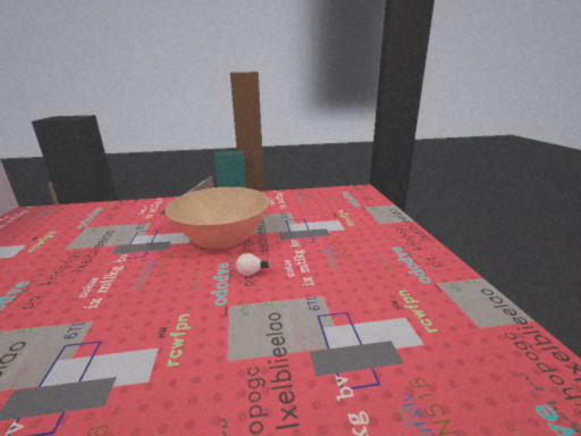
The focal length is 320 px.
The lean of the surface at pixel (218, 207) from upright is 33 deg.
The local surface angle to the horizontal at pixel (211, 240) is 56 deg.
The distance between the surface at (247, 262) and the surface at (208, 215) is 213 millimetres.
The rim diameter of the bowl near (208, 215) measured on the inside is 173 millimetres.
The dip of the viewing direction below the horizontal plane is 24 deg.
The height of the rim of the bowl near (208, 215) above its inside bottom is 58 millimetres.
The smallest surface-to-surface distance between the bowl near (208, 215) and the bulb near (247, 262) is 49 millimetres.
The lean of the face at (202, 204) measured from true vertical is 31 deg.
